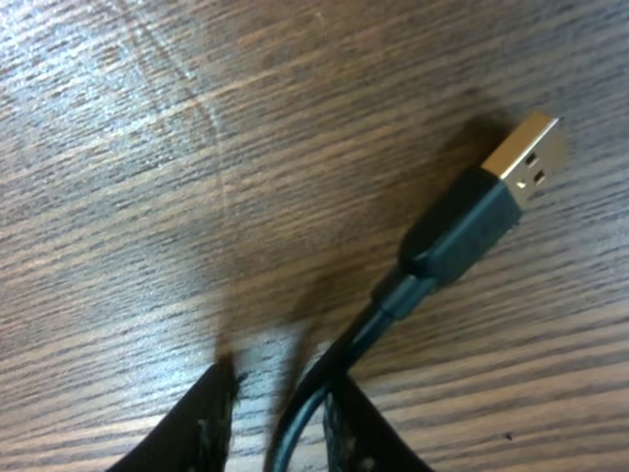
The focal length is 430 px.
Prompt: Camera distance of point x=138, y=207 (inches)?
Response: About 3 in from the camera.

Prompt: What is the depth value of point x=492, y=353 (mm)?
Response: Close to 96 mm.

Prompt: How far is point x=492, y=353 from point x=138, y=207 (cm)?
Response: Estimated: 8 cm.

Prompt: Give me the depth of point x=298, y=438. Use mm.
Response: Around 99 mm.

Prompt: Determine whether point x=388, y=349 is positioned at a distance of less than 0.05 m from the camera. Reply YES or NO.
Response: NO.

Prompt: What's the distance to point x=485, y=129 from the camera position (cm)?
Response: That's 8 cm.

